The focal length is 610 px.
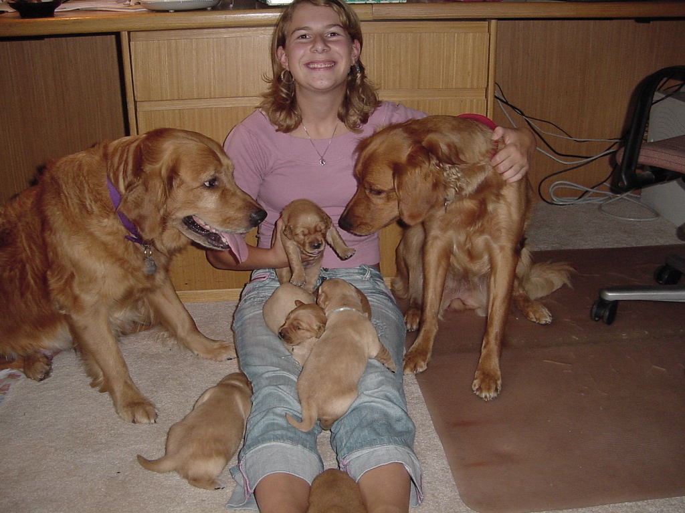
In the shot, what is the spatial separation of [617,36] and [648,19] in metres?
0.22

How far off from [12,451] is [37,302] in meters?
0.51

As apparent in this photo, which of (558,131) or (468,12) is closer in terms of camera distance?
(468,12)

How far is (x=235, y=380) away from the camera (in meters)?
2.07

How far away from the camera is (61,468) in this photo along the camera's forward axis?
1.88 metres

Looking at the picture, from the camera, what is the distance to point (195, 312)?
2908mm

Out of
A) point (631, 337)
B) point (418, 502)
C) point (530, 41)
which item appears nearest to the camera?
point (418, 502)

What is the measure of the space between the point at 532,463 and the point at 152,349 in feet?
5.11

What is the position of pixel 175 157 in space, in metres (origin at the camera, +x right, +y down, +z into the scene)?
(-0.52, -0.31, 1.92)

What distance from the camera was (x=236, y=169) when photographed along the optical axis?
2.38 m

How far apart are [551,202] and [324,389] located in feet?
9.95

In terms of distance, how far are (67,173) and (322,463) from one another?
1250mm

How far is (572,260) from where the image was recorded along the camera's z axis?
3.28 metres

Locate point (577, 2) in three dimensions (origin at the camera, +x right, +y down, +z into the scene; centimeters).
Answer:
(101, -110, 264)

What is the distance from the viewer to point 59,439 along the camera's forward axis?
2.02m

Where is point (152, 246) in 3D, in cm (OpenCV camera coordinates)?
(-65, -4, 211)

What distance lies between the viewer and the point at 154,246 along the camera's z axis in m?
2.11

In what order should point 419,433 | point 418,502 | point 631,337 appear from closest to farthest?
point 418,502, point 419,433, point 631,337

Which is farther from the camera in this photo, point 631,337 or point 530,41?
point 530,41

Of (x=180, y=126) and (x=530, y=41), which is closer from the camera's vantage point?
(x=180, y=126)

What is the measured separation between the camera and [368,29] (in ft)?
8.46

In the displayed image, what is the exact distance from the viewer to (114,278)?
2061mm

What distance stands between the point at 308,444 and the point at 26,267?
119 centimetres
